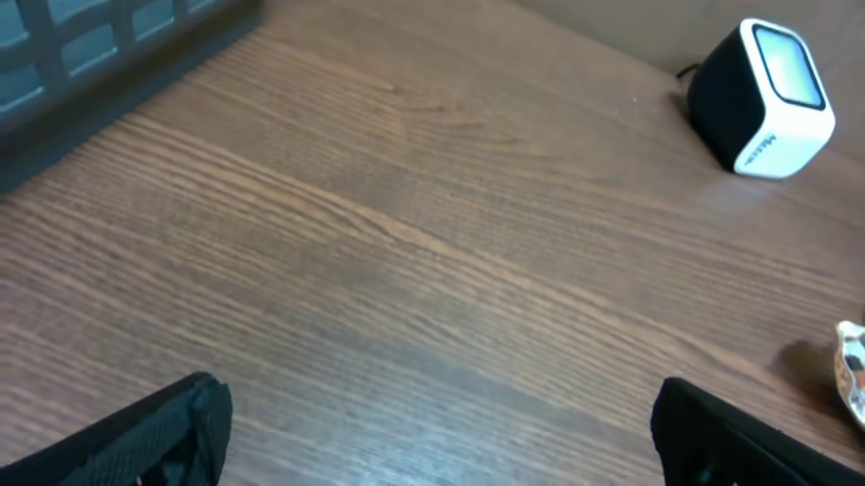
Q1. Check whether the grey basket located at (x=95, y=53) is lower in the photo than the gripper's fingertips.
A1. no

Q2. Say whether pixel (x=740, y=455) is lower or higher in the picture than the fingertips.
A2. lower

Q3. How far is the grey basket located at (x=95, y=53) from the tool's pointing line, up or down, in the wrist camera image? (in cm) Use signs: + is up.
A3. 6.4

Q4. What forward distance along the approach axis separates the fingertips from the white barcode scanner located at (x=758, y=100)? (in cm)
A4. 31.5

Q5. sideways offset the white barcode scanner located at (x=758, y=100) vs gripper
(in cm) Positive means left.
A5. -27.5

